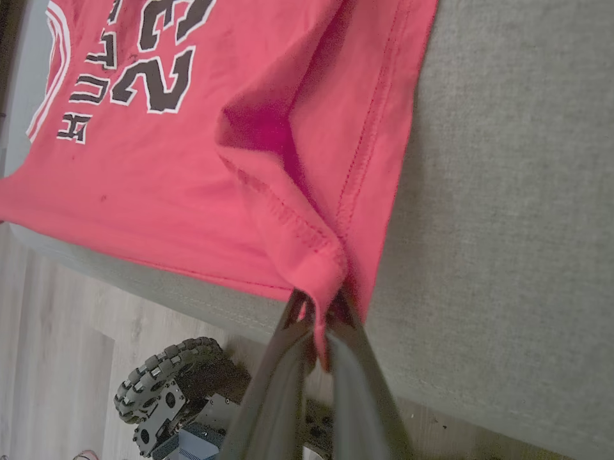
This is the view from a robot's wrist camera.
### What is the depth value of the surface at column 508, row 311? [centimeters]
11

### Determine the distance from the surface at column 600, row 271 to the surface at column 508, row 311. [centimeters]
3

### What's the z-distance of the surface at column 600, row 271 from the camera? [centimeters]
10

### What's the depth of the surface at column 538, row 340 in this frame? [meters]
0.11

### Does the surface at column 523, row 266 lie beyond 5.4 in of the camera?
nope

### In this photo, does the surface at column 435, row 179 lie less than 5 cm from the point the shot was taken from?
nope

